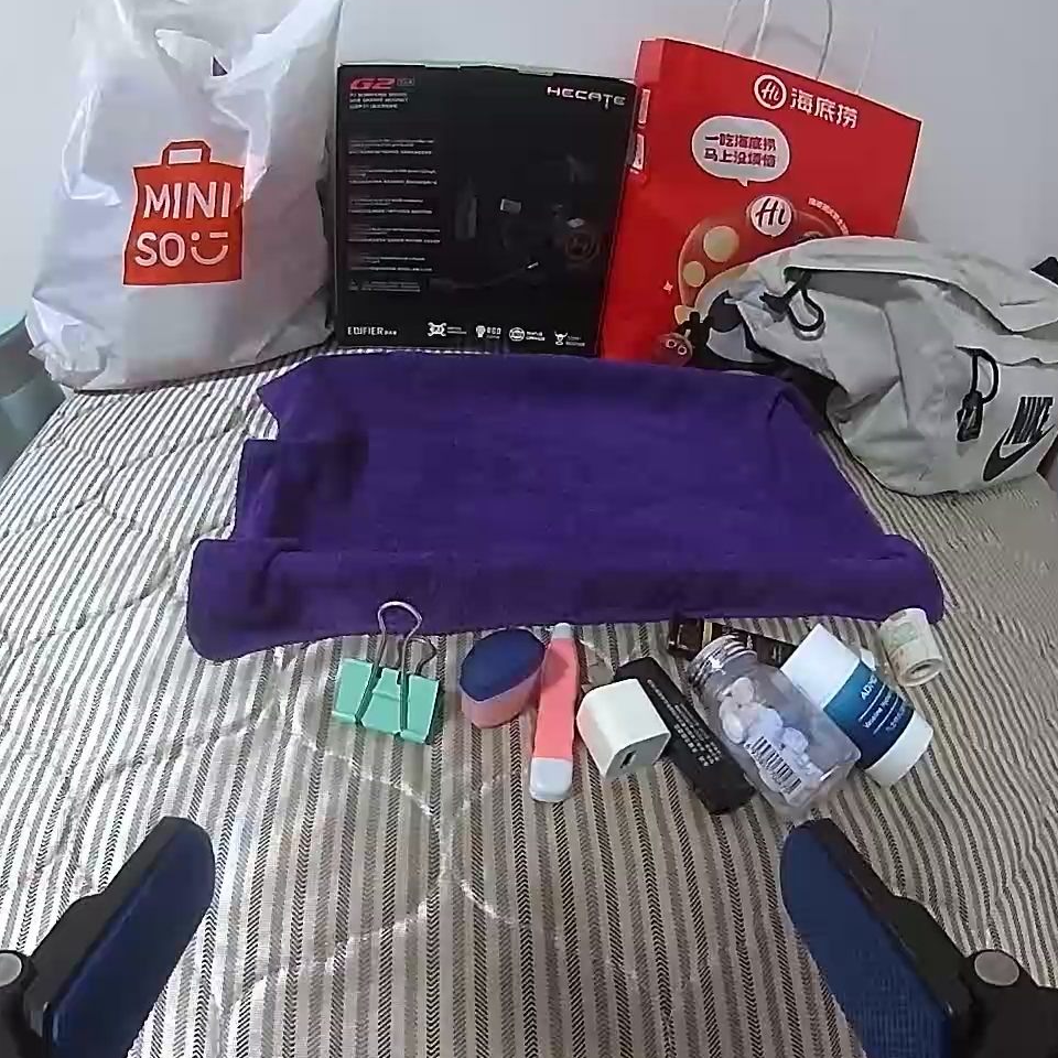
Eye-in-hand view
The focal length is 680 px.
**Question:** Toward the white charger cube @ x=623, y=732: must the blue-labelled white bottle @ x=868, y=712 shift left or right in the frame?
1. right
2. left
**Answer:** 2.

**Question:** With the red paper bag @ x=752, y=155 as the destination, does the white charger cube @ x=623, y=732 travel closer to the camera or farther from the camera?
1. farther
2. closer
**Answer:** 1.

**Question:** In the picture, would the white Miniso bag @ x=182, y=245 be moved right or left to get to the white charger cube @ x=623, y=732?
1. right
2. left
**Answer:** 1.

